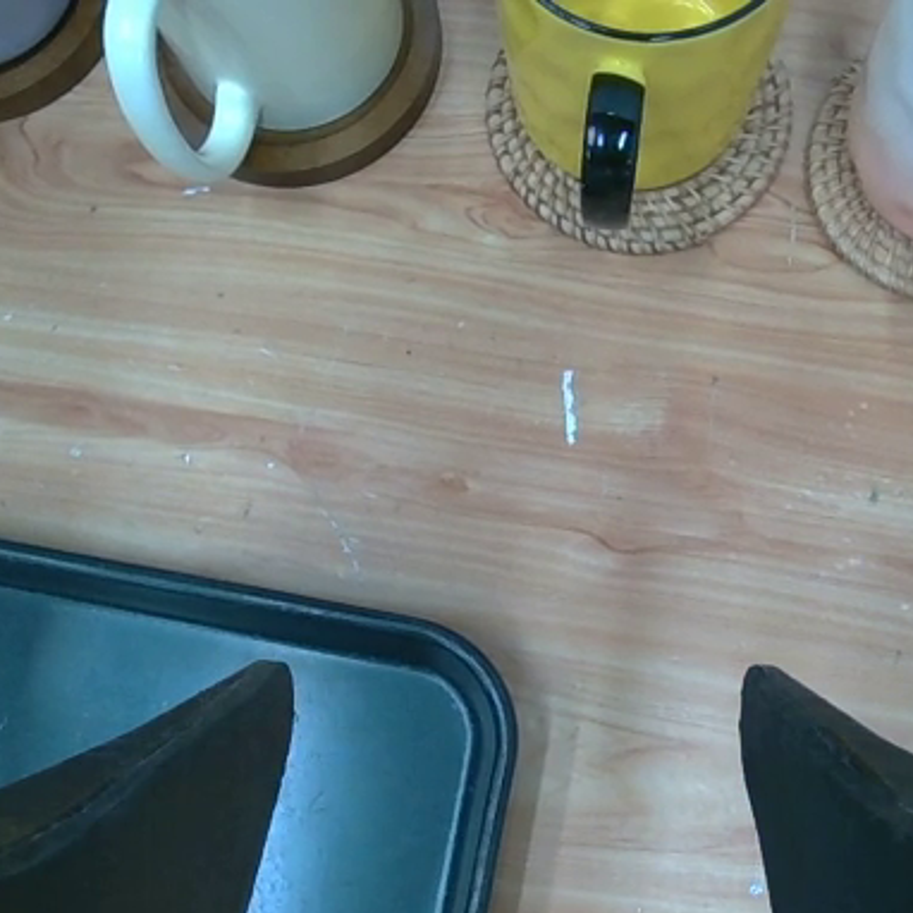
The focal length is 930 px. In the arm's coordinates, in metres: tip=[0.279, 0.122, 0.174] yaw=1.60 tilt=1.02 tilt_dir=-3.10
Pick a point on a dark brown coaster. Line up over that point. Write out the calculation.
Dark brown coaster: at (25, 84)
Spot straight below the gripper: (539, 701)
Offset right in the picture ≈ -0.184 m
Offset up in the picture ≈ 0.213 m
Picture right, in the arm's axes = (cos(yaw), sin(yaw)) = (cos(1.60), sin(1.60)) = (-0.029, 1.000)
Picture up, in the arm's axes = (-sin(yaw), cos(yaw)) = (-1.000, -0.029)
Move = offset right × picture right + offset up × picture up = -0.184 × (-0.029, 1.000) + 0.213 × (-1.000, -0.029) = (-0.208, -0.190) m
New position = tip + move = (0.279, 0.122) + (-0.208, -0.190) = (0.071, -0.068) m
Distance to move = √((-0.208)² + (-0.190)²) = 0.282 m
Already lined up (within 0.02 m)? 0.282 ≥ 0.02, so no
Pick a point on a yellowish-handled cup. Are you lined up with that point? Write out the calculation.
Yellowish-handled cup: at (632, 89)
Spot straight below the gripper: (539, 701)
Offset right in the picture ≈ 0.026 m
Offset up in the picture ≈ 0.157 m
Picture right, in the arm's axes = (cos(yaw), sin(yaw)) = (cos(1.60), sin(1.60)) = (-0.029, 1.000)
Picture up, in the arm's axes = (-sin(yaw), cos(yaw)) = (-1.000, -0.029)
Move = offset right × picture right + offset up × picture up = 0.026 × (-0.029, 1.000) + 0.157 × (-1.000, -0.029) = (-0.158, 0.021) m
New position = tip + move = (0.279, 0.122) + (-0.158, 0.021) = (0.121, 0.143) m
Distance to move = √((-0.158)² + 0.021²) = 0.159 m
Lined up (within 0.02 m)? 0.159 ≥ 0.02, so no
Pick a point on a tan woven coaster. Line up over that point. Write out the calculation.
Tan woven coaster: at (679, 216)
Spot straight below the gripper: (539, 701)
Offset right in the picture ≈ 0.048 m
Offset up in the picture ≈ 0.167 m
Picture right, in the arm's axes = (cos(yaw), sin(yaw)) = (cos(1.60), sin(1.60)) = (-0.029, 1.000)
Picture up, in the arm's axes = (-sin(yaw), cos(yaw)) = (-1.000, -0.029)
Move = offset right × picture right + offset up × picture up = 0.048 × (-0.029, 1.000) + 0.167 × (-1.000, -0.029) = (-0.168, 0.043) m
New position = tip + move = (0.279, 0.122) + (-0.168, 0.043) = (0.111, 0.165) m
Distance to move = √((-0.168)² + 0.043²) = 0.173 m
Already lined up (within 0.02 m)? 0.173 ≥ 0.02, so no
